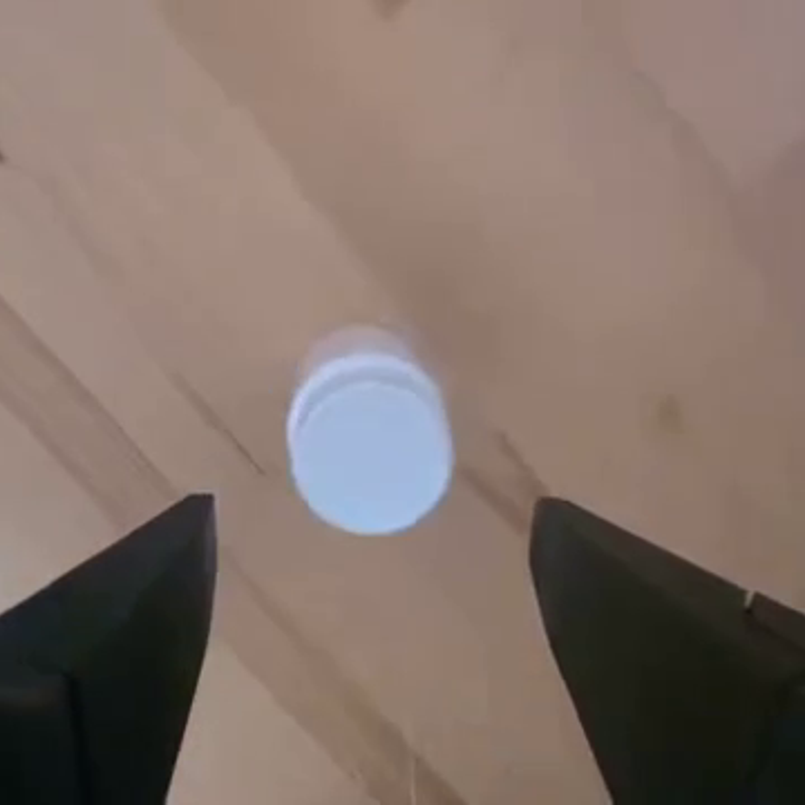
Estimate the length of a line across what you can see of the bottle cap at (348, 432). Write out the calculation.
Actual span ≈ 3.6 cm
Opposite edges: (287, 432), (450, 432)
Apparent span = 450 − 287 = 163 px
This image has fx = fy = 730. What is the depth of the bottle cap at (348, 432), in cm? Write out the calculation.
Distance from the camera = focal length × actual span / apparent span = 730 × 3.6 / 163 = 16.1 cm
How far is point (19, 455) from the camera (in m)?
0.245
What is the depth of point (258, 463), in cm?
23.6
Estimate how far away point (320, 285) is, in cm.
22.0
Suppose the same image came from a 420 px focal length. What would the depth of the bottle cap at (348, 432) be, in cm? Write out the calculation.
Distance from the camera = focal length × actual span / apparent span = 420 × 3.6 / 163 = 9.3 cm
